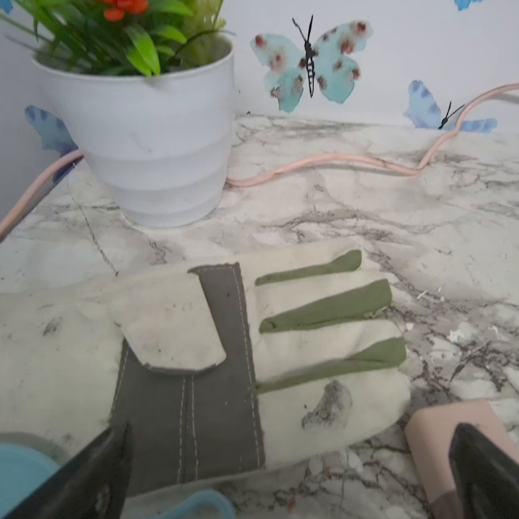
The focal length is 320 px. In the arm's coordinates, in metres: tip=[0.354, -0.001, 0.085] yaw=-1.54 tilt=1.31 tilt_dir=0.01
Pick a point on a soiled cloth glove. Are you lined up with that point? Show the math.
Soiled cloth glove: pixel (168, 358)
Spot straight below the gripper: (276, 506)
Error right in the picture ≈ -0.062 m
Error up in the picture ≈ 0.062 m
Picture right, in the arm's axes = (cos(yaw), sin(yaw)) = (cos(-1.54), sin(-1.54)) = (0.031, -1.000)
Picture up, in the arm's axes = (-sin(yaw), cos(yaw)) = (1.000, 0.031)
Move = error right · picture right + error up · picture up = -0.062 · (0.031, -1.000) + 0.062 · (1.000, 0.031) = (0.060, 0.064) m
Goal = tip + move = (0.354, -0.001) + (0.060, 0.064) = (0.414, 0.063) m
Length of the move = √(0.060² + 0.064²) = 0.088 m
Lined up (within 0.02 m)? 0.088 ≥ 0.02, so no
